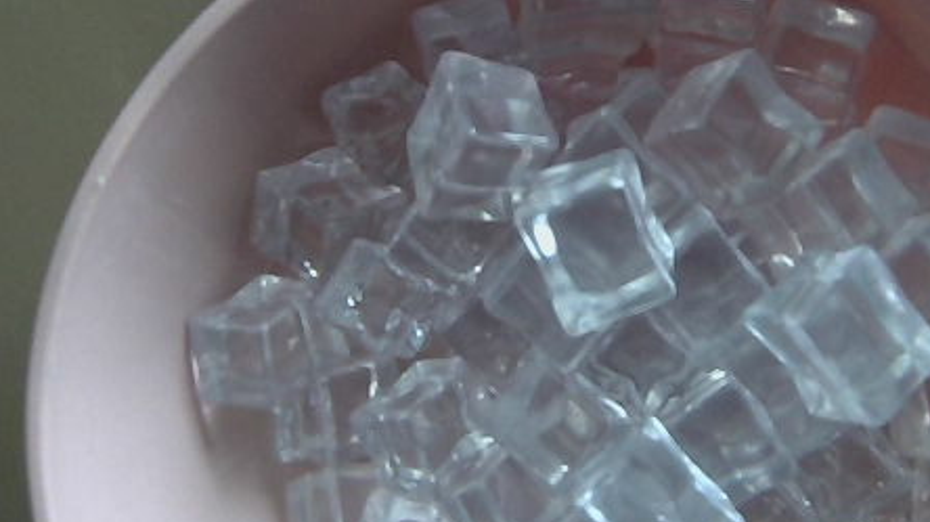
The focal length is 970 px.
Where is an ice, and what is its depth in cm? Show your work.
Location: (602, 248)
Edge pixels: (562, 164), (629, 313)
Apparent span = sqrt((629 - 562)^2 + (313 - 164)^2) = 163 px
True span: about 2.9 cm
Depth = focal length * true span / apparent span = 970 * 2.9 / 163 = 17.3 cm
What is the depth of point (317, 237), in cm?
20.4
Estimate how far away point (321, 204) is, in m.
0.206
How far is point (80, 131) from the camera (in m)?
0.257
